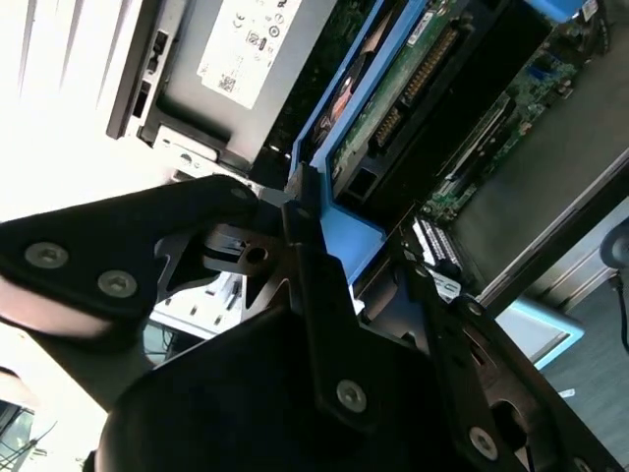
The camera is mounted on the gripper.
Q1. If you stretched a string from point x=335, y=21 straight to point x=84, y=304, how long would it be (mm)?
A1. 378

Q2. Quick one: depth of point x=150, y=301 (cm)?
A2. 7.0

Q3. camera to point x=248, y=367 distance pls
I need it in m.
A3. 0.068

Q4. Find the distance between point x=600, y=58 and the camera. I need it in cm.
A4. 37.0

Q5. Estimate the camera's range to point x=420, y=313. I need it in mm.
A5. 102

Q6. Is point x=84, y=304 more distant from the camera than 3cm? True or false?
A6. True.

